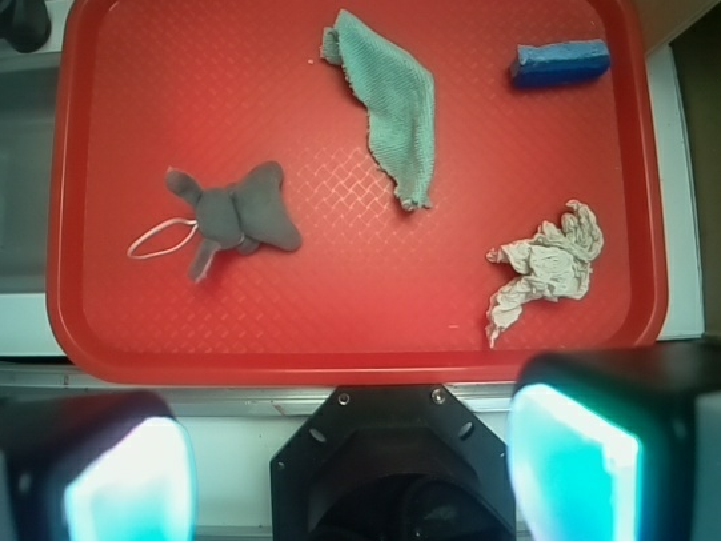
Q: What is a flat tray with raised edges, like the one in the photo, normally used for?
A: Carrying food or other items
Q: is the teal cloth near (396, 101) closer than 0.19 m to the camera
A: no
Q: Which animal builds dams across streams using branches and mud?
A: The beaver
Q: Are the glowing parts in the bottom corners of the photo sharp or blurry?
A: Blurry
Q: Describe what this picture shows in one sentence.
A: A red tray seen from above holds a grey plush toy, a teal cloth, a blue block and a crumpled off-white piece of material, with parts of a gripper at the bottom edge.
Q: Report the depth value at the point at (579, 136).
A: 0.306 m
